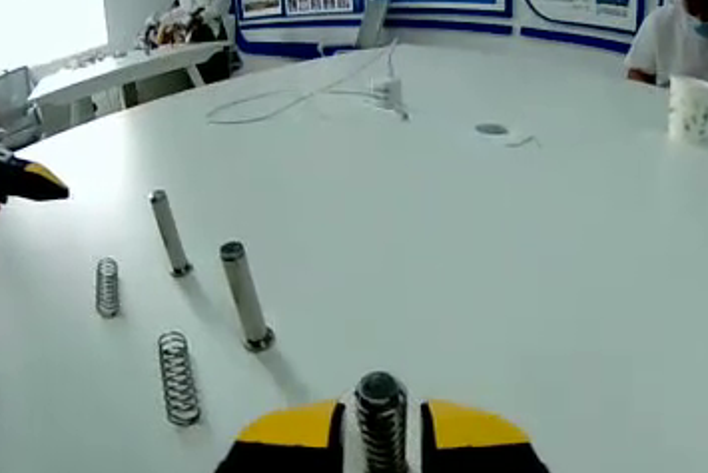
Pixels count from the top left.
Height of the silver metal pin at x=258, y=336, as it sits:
0.058 m
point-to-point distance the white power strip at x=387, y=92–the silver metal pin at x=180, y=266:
0.387 m
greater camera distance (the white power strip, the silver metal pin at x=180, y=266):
the white power strip
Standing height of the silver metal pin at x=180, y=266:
0.056 m
